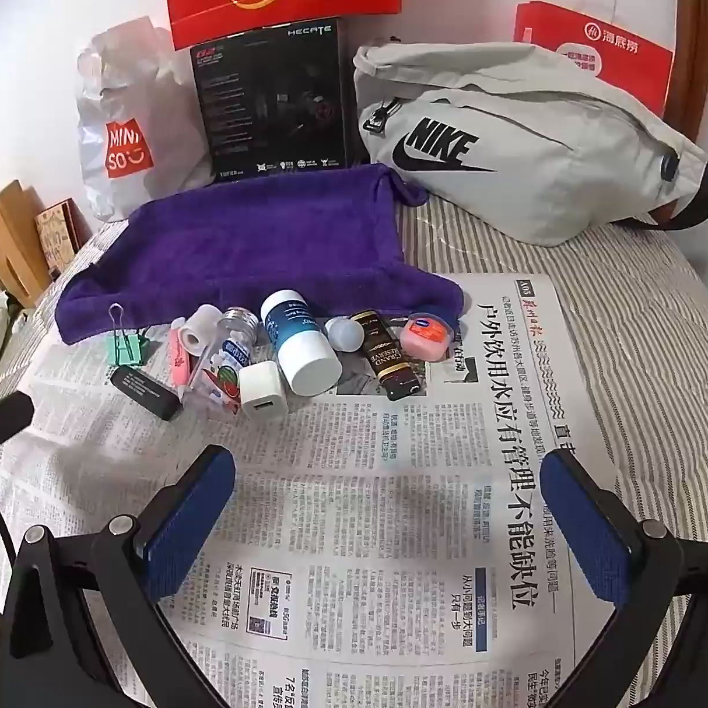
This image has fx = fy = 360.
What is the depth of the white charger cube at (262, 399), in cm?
23.0
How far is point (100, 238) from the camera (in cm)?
41.7
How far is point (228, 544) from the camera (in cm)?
16.5
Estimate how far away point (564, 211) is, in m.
0.304
